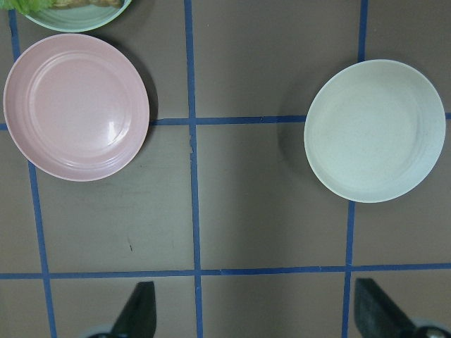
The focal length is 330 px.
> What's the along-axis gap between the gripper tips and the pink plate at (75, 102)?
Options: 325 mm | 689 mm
325 mm
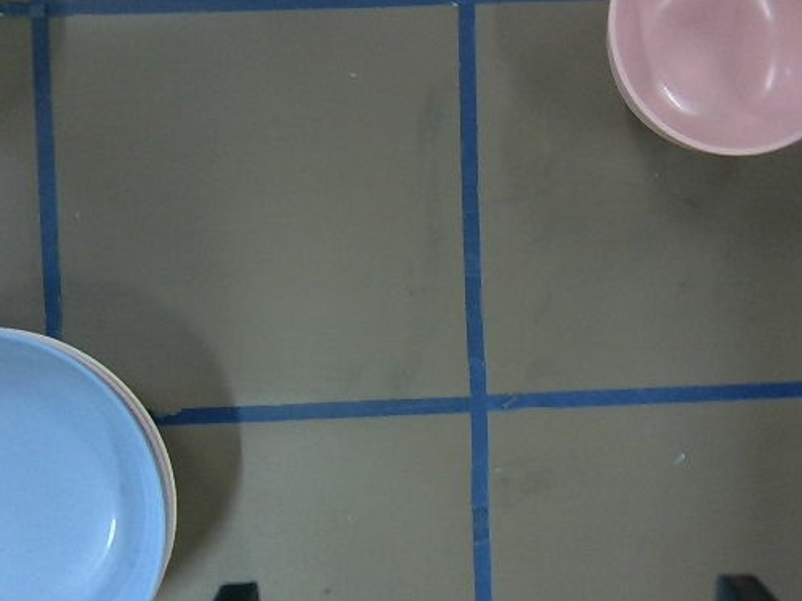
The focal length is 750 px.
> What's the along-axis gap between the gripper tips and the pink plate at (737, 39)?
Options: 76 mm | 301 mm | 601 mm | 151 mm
301 mm
